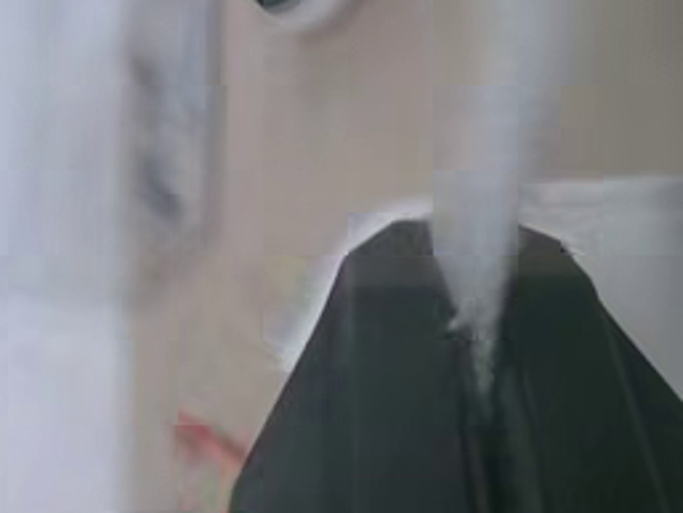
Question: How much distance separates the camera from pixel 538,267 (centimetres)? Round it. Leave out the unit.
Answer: 8

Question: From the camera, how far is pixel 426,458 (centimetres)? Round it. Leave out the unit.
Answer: 6

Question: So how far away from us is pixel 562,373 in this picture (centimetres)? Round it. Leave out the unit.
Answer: 7

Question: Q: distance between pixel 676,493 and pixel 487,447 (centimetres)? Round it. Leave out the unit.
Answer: 1

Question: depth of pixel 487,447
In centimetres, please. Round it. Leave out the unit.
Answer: 7

